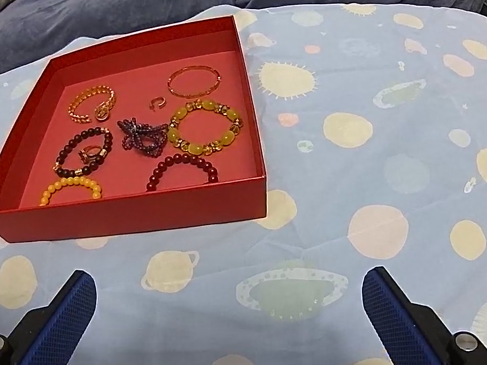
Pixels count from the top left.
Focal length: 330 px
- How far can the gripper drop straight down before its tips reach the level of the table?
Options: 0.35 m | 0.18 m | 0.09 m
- 0.09 m
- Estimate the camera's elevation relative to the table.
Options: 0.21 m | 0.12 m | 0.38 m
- 0.21 m
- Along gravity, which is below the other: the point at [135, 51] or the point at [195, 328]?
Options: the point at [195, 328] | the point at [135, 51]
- the point at [195, 328]
